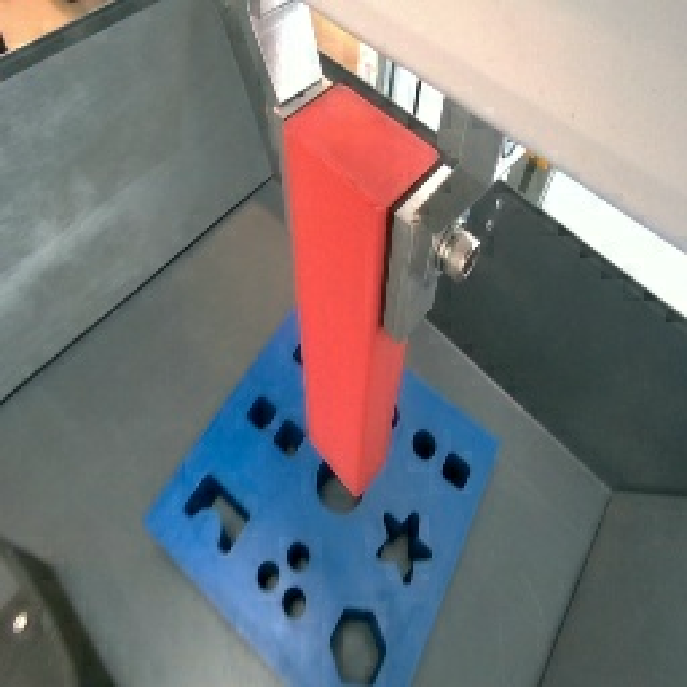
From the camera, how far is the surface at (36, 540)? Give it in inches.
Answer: about 15.2 inches
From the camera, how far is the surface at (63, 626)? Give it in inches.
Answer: about 12.6 inches
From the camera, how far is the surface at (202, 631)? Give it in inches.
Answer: about 14.2 inches
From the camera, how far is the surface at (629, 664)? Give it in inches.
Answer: about 12.7 inches
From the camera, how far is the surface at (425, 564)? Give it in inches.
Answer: about 13.5 inches
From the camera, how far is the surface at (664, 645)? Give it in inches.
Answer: about 12.5 inches
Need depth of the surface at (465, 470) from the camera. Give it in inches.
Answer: about 15.2 inches
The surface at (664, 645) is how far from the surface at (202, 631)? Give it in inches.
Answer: about 14.5 inches
